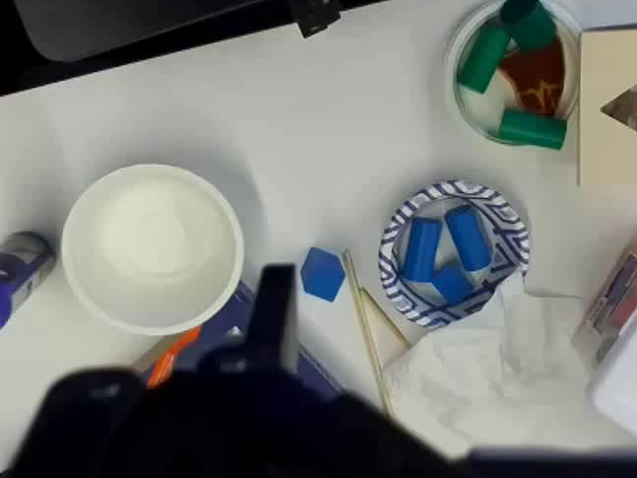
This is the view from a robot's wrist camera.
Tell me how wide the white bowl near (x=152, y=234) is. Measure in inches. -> 6.2 in
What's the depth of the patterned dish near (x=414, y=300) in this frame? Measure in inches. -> 28.7 in
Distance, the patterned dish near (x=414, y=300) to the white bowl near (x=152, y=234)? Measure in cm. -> 26.4 cm
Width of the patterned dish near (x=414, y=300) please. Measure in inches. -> 5.9 in
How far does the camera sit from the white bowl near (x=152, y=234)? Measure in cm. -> 68.2 cm
